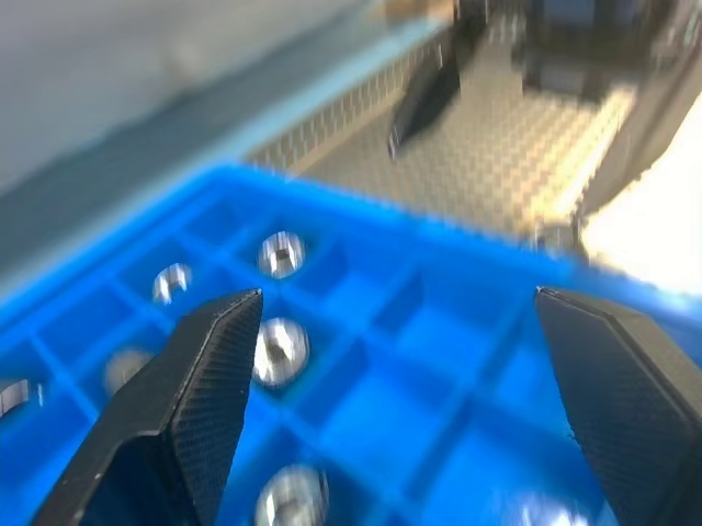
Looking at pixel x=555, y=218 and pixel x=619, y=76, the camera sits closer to pixel x=619, y=76.
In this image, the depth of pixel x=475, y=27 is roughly eighteen centimetres.
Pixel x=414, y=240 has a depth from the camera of twenty-two centimetres.
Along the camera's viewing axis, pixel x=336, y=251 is twenty-six centimetres out.
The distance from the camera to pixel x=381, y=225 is twenty-three centimetres.
